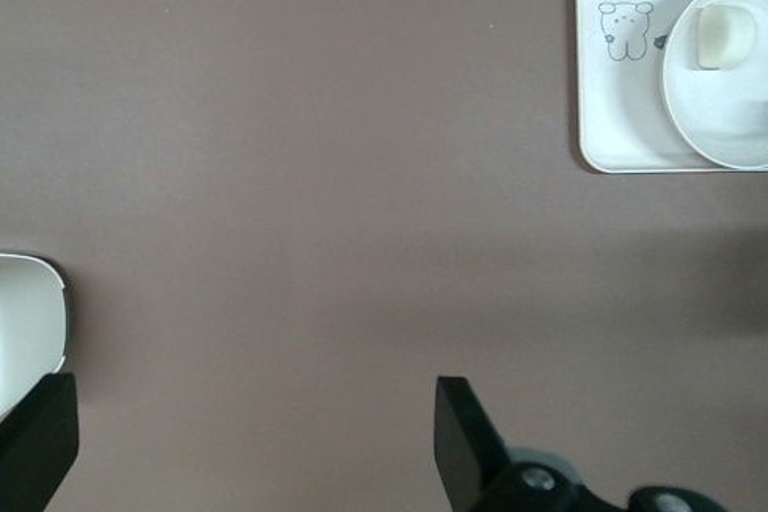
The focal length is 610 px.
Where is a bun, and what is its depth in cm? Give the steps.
Position in the image: (727, 38)
Endpoints: (726, 5), (726, 69)
Span in the image = 69 - 5 = 64 px
Real span ≈ 6.8 cm
Depth = focal length · real span / span in the image = 610 · 6.8 / 64 = 64.8 cm
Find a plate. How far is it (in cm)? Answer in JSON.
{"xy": [727, 137], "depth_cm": 65.8}
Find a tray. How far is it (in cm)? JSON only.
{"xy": [619, 137], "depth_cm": 65.7}
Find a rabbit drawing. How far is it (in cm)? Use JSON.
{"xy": [627, 29], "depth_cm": 65.9}
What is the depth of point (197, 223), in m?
0.648
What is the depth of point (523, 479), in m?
0.104
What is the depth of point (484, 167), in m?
0.657
